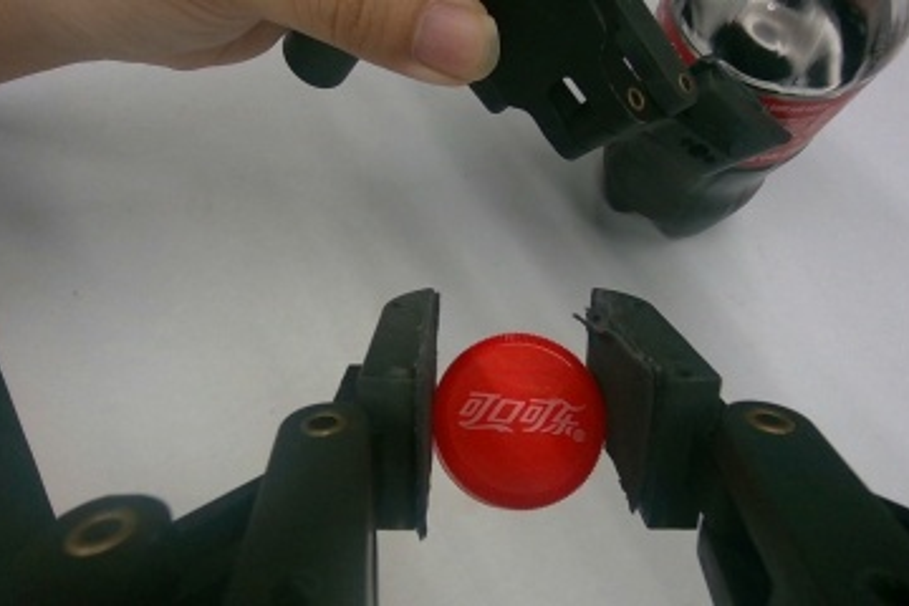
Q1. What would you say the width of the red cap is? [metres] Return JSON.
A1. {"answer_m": 0.025}

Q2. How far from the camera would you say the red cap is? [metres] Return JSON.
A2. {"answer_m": 0.078}

